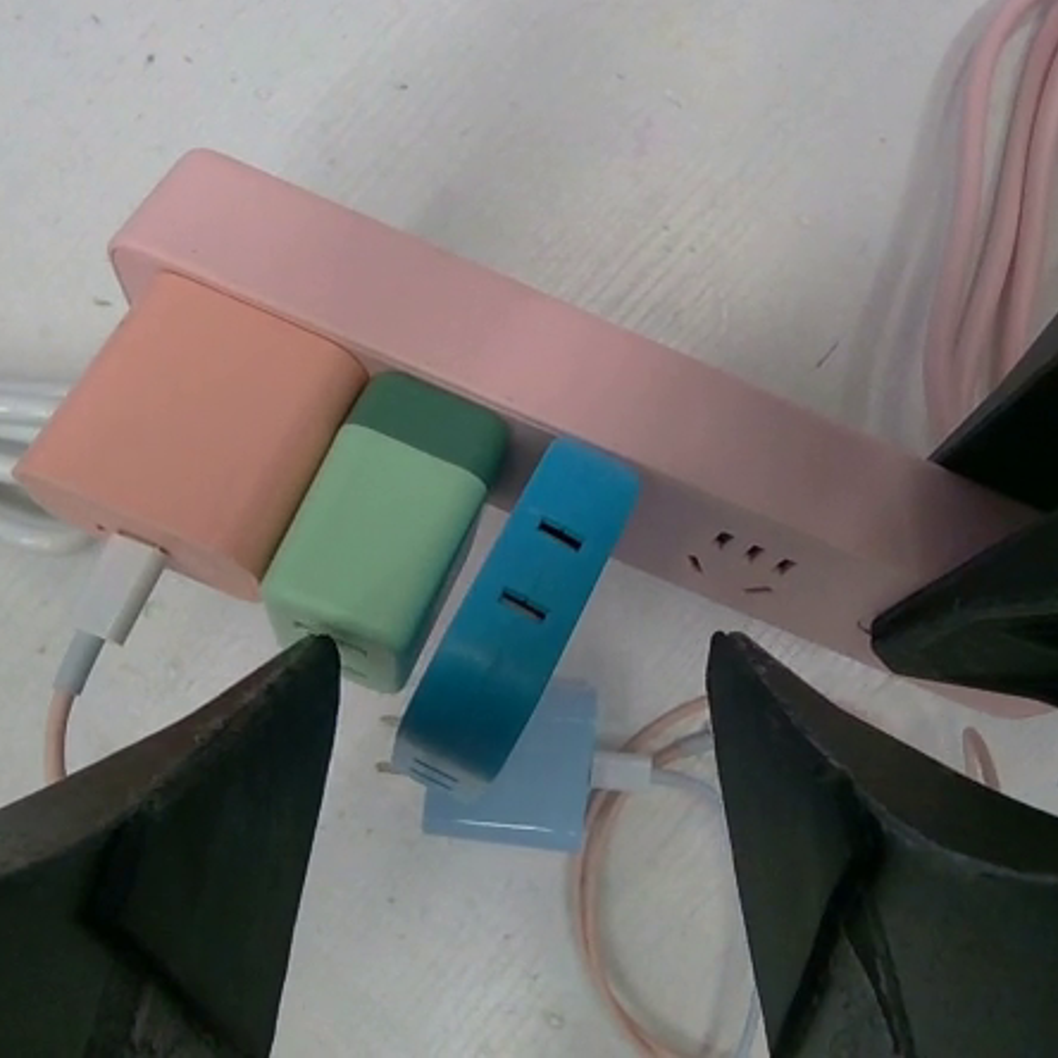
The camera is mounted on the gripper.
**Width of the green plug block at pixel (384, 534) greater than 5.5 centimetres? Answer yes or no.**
No.

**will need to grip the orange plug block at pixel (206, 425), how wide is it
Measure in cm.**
4 centimetres.

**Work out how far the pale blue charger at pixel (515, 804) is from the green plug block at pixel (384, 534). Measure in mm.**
116 millimetres.

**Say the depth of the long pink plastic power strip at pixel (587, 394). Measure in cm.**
16 centimetres.

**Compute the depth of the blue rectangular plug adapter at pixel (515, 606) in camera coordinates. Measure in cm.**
14 centimetres.

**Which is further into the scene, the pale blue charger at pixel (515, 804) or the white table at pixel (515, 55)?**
The white table.

